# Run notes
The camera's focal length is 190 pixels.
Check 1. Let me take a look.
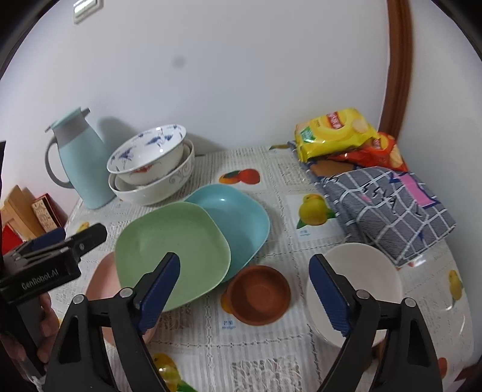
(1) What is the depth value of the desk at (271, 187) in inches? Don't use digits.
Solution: fourteen inches
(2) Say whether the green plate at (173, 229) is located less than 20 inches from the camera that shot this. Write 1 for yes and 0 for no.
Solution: 1
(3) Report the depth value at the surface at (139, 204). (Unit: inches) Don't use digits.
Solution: twelve inches
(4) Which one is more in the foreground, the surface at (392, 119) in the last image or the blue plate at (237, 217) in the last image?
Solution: the blue plate at (237, 217) in the last image
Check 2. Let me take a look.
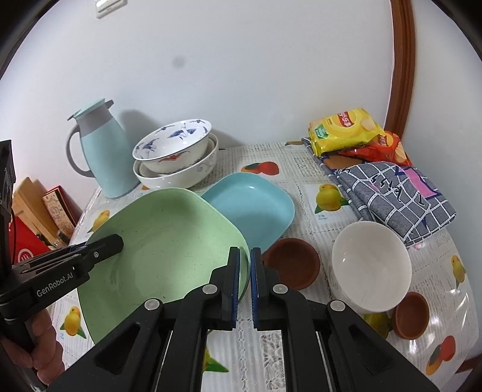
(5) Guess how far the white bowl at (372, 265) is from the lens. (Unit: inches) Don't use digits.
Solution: nine inches
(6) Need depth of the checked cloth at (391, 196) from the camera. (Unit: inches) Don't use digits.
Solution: eleven inches
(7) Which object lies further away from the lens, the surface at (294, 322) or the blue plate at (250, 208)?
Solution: the blue plate at (250, 208)
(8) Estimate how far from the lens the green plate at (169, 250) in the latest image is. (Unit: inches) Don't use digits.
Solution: six inches
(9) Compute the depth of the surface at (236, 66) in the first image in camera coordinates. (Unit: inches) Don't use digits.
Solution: thirteen inches
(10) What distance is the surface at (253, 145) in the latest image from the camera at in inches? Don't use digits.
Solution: nineteen inches
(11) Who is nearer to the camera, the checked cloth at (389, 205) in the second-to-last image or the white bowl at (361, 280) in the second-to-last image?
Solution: the white bowl
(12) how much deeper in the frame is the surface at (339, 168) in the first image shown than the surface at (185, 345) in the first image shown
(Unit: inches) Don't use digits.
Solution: seven inches
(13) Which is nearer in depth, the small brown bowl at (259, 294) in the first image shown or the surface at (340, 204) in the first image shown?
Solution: the small brown bowl at (259, 294) in the first image shown
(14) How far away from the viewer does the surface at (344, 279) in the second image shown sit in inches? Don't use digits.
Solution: eight inches
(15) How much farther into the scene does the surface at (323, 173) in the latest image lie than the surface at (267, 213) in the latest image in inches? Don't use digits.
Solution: three inches
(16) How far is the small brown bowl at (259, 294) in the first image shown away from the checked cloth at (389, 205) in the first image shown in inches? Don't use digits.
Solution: ten inches
